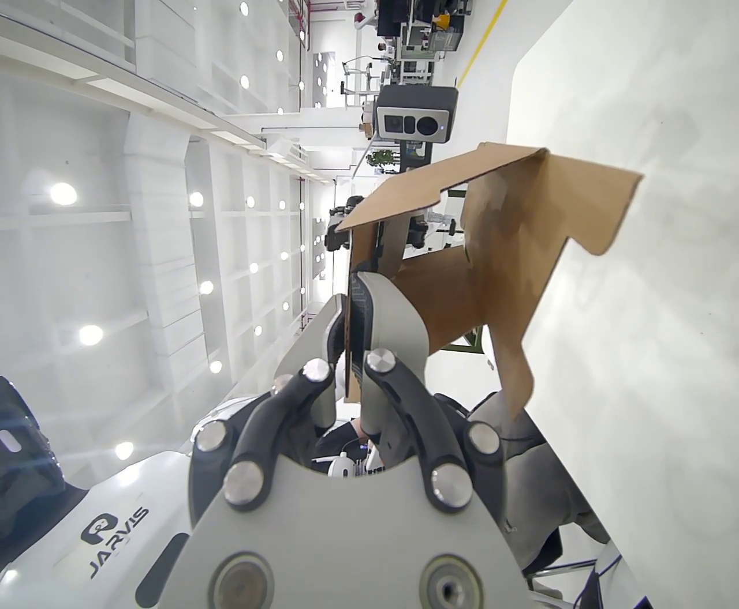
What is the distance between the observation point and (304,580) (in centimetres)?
4.4

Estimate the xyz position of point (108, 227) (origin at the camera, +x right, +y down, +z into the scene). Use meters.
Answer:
(-2.950, -0.714, 3.074)

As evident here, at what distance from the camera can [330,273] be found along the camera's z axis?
639.4 centimetres

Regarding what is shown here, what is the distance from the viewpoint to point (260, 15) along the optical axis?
456.5cm

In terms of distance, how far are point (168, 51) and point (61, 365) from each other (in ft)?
13.319

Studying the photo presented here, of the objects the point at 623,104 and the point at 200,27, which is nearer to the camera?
the point at 623,104

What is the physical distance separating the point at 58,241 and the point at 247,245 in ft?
8.778

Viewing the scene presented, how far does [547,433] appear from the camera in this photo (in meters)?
0.368

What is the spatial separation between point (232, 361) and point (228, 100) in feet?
14.569

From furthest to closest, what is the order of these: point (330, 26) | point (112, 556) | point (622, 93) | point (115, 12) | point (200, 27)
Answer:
point (330, 26), point (200, 27), point (115, 12), point (622, 93), point (112, 556)

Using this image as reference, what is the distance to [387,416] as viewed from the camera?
83 mm

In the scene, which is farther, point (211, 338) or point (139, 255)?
point (211, 338)

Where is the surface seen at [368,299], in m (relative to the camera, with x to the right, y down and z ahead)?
(0.003, 0.004, 0.107)

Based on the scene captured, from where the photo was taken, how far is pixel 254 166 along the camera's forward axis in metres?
5.162

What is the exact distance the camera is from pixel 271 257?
5840mm

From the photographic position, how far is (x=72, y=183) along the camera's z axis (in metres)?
2.738

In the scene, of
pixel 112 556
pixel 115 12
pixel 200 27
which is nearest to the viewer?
pixel 112 556

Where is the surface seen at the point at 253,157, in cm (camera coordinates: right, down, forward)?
(-199.5, -244.2, 504.7)

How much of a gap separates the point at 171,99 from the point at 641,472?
4.657m

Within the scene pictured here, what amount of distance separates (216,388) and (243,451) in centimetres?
537.2

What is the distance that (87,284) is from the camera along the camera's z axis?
9.514ft

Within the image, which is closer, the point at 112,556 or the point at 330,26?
the point at 112,556

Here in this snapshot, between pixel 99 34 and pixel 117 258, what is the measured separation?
2.569 meters
